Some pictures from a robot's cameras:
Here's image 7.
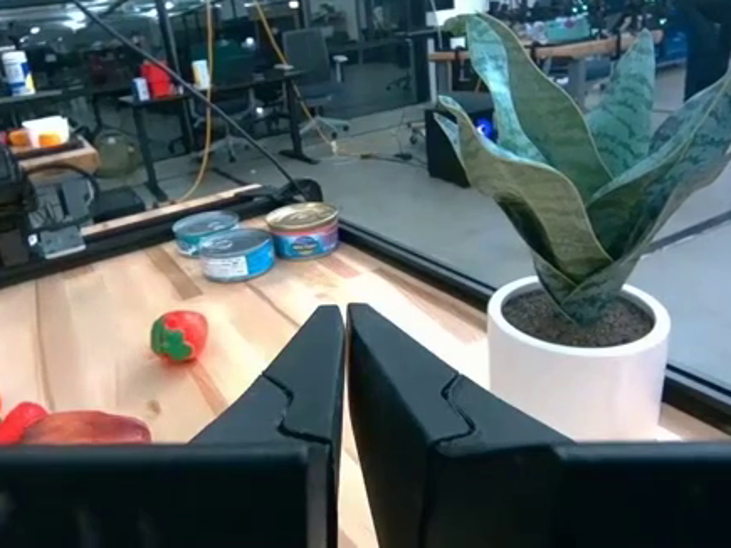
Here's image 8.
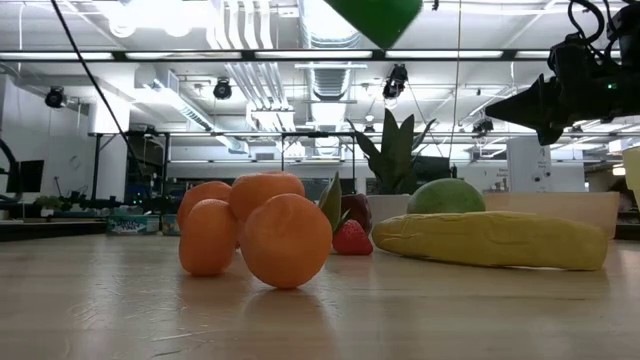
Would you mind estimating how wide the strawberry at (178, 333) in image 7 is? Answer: 46 mm
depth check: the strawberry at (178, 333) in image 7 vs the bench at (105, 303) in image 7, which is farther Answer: the bench
